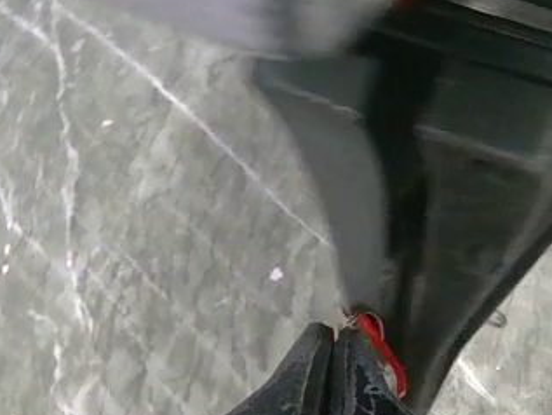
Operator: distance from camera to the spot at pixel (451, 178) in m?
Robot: 0.120 metres
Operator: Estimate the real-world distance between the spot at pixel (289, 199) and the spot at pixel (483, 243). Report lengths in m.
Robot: 0.252 metres
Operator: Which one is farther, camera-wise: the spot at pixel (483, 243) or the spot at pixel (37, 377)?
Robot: the spot at pixel (37, 377)
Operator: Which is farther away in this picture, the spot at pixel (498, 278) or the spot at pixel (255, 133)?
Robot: the spot at pixel (255, 133)
